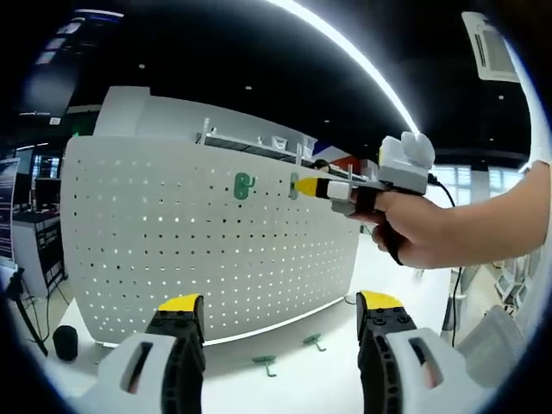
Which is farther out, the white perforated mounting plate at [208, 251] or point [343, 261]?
Point [343, 261].

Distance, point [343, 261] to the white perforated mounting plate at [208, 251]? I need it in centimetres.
About 38.6 cm.

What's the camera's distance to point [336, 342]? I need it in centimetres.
About 31.1 cm.

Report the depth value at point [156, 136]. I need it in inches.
About 81.8 in.

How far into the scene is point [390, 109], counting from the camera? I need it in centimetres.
About 244.5 cm.

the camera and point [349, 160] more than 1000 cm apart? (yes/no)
No.

